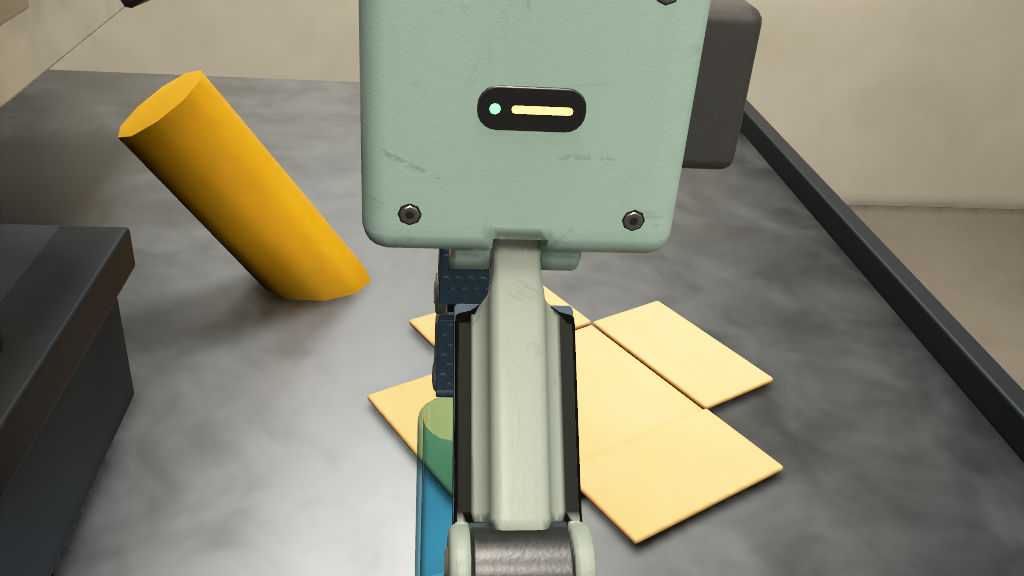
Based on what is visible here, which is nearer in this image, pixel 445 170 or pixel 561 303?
pixel 445 170

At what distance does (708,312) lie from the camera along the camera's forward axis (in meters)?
0.532

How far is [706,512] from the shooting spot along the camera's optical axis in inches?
15.20

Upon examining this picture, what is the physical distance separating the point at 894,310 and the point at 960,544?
0.644 feet

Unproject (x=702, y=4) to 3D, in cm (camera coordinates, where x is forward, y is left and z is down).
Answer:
(15.1, -3.2, -4.8)

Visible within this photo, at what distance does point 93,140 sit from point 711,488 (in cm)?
55.0

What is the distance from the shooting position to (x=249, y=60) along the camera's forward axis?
7.649 ft

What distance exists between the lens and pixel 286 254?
1.621ft

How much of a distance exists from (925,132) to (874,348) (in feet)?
7.727

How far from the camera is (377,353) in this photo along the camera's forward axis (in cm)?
47.3

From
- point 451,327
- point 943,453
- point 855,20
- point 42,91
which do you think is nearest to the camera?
point 451,327

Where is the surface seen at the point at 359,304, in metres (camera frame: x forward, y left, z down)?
(0.514, 0.087, 0.009)

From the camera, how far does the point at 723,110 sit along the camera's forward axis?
19.4 centimetres

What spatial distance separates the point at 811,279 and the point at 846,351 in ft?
0.272

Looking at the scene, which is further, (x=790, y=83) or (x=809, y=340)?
(x=790, y=83)

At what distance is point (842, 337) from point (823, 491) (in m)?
0.141

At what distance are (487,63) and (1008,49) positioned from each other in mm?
2781

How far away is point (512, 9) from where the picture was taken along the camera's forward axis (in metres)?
0.148

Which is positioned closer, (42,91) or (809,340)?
(809,340)

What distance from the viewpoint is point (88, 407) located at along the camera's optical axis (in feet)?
1.205

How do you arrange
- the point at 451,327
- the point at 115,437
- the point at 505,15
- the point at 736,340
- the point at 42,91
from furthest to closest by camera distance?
1. the point at 42,91
2. the point at 736,340
3. the point at 115,437
4. the point at 451,327
5. the point at 505,15

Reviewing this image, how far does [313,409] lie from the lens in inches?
16.88

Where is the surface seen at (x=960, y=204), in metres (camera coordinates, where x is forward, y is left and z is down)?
(2.724, -1.358, -0.253)
